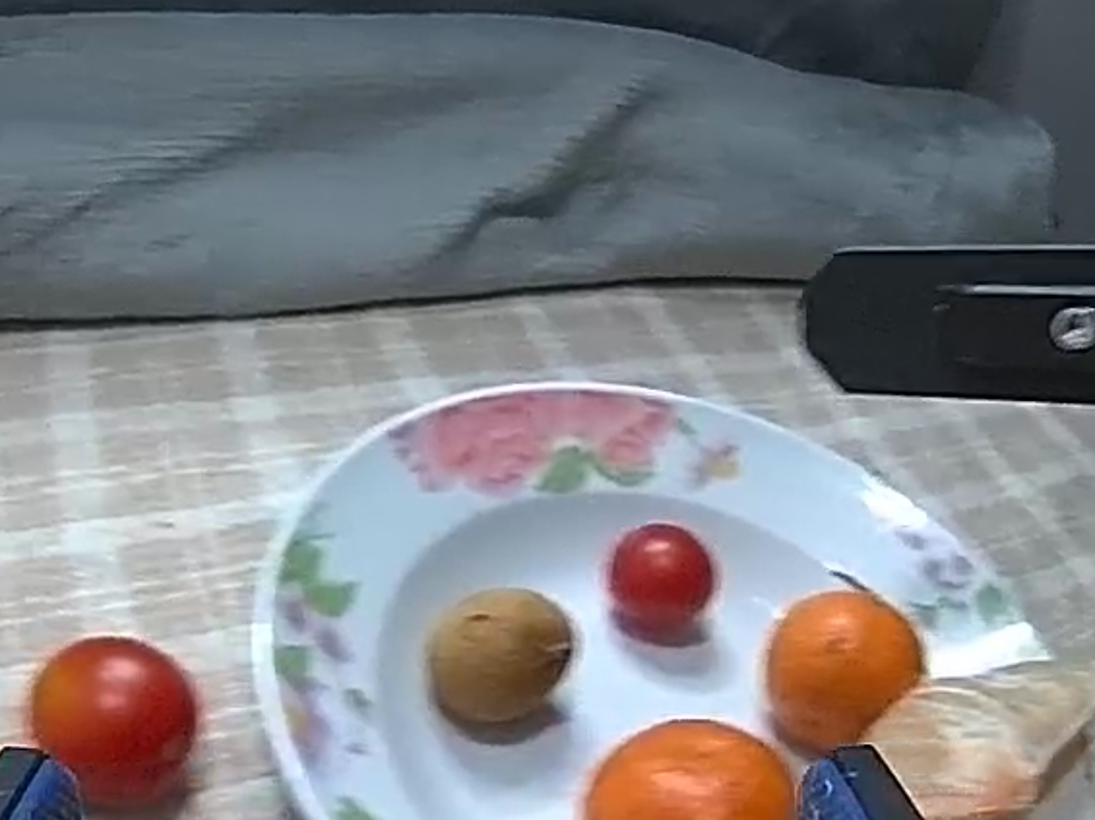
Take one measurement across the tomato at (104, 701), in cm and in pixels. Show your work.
True size ≈ 3.4 cm
Edges: (58, 650), (183, 790)
Size in pixels = sqrt((183 - 58)^2 + (790 - 650)^2) = 188 px
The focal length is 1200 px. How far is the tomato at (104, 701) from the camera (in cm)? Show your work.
Distance from the camera = focal length * true size / size in pixels = 1200 * 3.4 / 188 = 21.7 cm
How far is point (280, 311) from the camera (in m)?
0.345
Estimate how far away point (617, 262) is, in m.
0.392
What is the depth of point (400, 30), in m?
0.349
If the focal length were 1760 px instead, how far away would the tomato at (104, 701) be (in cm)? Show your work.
Distance from the camera = focal length * true size / size in pixels = 1760 * 3.4 / 188 = 31.8 cm
